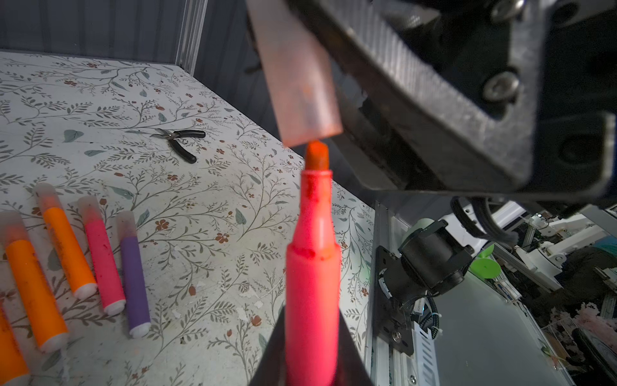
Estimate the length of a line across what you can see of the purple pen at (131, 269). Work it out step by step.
Physical span ≈ 13.3 cm
Edges: (123, 211), (141, 336)
Apparent span = √((141 - 123)² + (336 - 211)²) = 126 px
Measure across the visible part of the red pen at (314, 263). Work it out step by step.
Physical span ≈ 1.4 cm
Edges: (286, 263), (340, 264)
Apparent span = √((340 - 286)² + (264 - 263)²) = 54 px
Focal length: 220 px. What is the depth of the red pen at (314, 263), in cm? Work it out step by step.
Distance from the camera = focal length × physical span / apparent span = 220 × 1.4 / 54 = 5.7 cm
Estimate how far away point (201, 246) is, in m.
0.286
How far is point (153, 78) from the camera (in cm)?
51.5
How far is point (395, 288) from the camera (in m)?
0.377
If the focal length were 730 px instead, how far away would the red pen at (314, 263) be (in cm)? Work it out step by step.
Distance from the camera = focal length × physical span / apparent span = 730 × 1.4 / 54 = 18.9 cm
